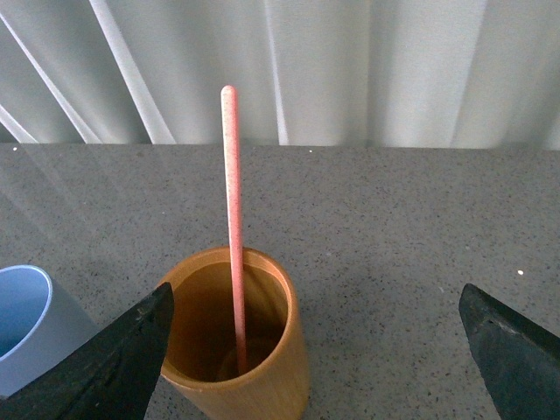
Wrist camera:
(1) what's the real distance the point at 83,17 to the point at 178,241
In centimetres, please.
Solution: ~30.8 centimetres
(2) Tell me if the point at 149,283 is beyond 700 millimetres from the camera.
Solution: no
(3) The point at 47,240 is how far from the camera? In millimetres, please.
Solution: ~429 millimetres
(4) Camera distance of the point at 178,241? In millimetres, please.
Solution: ~393 millimetres
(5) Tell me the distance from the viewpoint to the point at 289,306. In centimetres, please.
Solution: ~17.8 centimetres
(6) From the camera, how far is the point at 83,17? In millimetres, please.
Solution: ~429 millimetres
